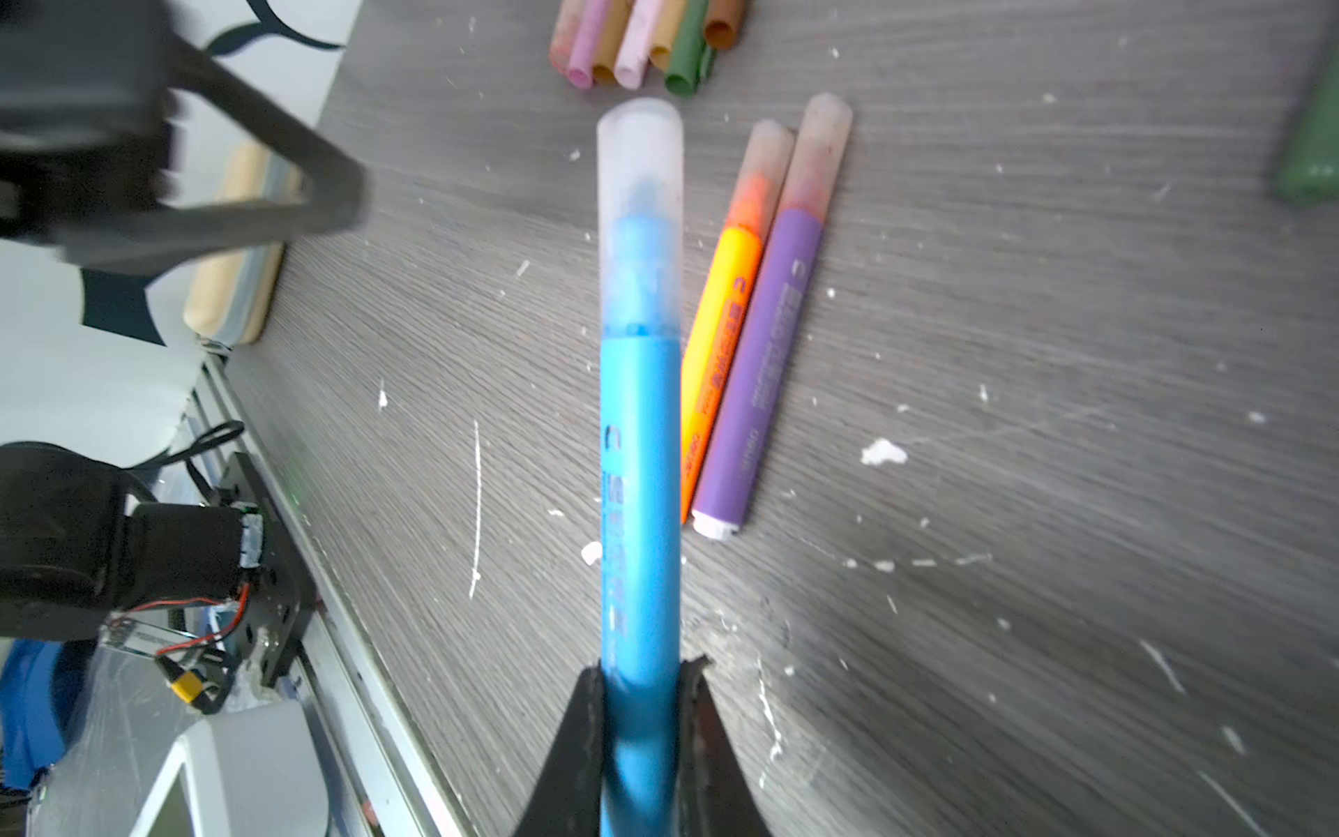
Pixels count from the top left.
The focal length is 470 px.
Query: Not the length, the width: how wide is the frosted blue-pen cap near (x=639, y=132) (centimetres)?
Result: roughly 1.4 centimetres
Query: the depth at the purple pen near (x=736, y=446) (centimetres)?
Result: roughly 14.3 centimetres
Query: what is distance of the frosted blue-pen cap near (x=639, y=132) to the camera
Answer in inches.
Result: roughly 3.0 inches
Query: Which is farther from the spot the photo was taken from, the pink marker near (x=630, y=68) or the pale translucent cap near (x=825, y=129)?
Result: the pink marker
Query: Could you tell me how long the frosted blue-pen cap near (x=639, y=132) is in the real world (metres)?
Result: roughly 0.037 metres
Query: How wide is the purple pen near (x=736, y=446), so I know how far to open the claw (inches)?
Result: roughly 0.6 inches
